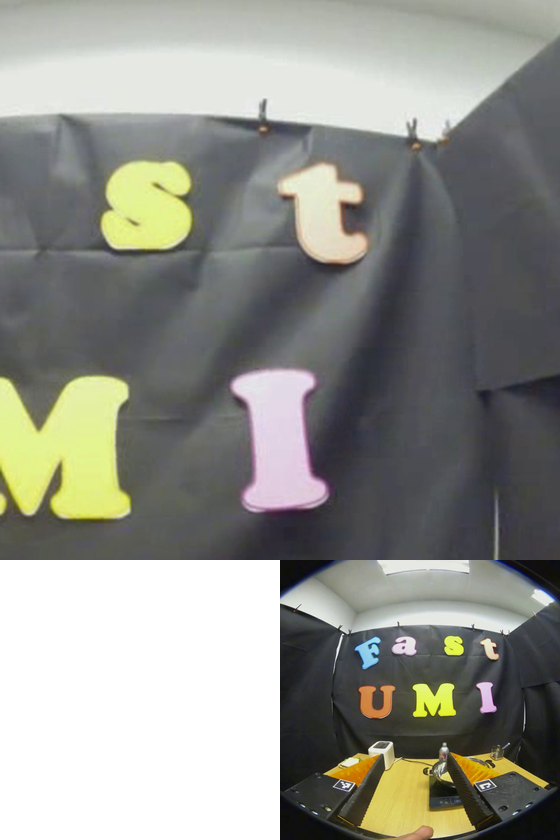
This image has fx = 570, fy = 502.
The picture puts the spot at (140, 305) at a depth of 1.140 m.
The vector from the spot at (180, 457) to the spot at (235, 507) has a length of 0.153 m.
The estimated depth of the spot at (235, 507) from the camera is 0.956 m.
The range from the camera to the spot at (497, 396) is 1.082 m.
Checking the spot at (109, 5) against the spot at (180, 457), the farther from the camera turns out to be the spot at (109, 5).
